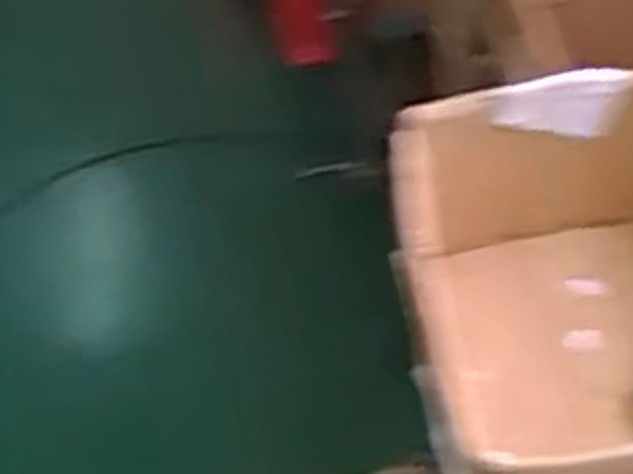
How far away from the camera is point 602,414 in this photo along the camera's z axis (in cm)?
90.6

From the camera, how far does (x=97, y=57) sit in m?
2.352

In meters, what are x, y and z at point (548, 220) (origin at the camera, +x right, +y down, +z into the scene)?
(0.209, -0.015, 1.037)

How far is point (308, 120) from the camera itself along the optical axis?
199.9 cm

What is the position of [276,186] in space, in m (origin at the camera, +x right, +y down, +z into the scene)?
(-0.065, -0.088, 2.092)

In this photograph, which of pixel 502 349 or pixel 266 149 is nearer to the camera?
pixel 502 349

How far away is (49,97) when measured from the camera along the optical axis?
2.275m

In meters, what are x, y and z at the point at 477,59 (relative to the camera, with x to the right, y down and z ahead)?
(0.205, -0.227, 1.474)

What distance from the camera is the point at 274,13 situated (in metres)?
2.408

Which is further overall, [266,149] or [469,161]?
[266,149]

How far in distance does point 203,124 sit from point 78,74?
32.0 cm

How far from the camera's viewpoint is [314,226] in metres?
2.090

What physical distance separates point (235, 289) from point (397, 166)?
52.03 inches

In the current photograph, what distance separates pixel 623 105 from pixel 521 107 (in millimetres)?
86

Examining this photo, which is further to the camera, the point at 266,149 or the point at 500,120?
the point at 266,149

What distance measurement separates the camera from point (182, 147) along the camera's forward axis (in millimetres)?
2128

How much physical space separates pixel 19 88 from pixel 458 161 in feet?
4.840

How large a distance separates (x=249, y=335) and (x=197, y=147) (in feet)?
1.160

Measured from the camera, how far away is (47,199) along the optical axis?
86.70 inches

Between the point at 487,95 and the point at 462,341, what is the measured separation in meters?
0.220

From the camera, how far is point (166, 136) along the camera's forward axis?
2156mm
